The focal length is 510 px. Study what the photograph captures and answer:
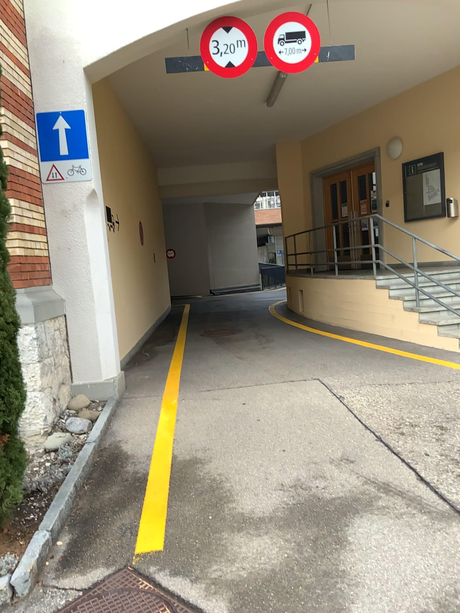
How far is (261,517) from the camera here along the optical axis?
297cm

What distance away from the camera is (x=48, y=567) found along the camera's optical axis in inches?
106

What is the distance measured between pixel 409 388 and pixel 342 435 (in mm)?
1275

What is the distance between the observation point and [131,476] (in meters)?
3.63

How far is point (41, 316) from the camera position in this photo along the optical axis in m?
4.77

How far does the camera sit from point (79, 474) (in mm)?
3635

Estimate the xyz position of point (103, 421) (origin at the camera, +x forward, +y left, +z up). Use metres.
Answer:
(4.59, 1.13, -1.10)

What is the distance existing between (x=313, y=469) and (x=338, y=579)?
1134 millimetres

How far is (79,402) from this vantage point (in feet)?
16.3

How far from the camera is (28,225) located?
15.1 ft

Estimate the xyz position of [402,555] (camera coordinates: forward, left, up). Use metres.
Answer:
(2.50, -0.85, -1.25)

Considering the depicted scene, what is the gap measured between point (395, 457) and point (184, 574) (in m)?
1.74

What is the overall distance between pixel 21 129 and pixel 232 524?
3.60 m

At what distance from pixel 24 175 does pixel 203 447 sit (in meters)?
2.83

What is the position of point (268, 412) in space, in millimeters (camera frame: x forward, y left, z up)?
(4672, -361, -1028)

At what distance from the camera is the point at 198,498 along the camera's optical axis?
3.26 meters

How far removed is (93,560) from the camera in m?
2.71
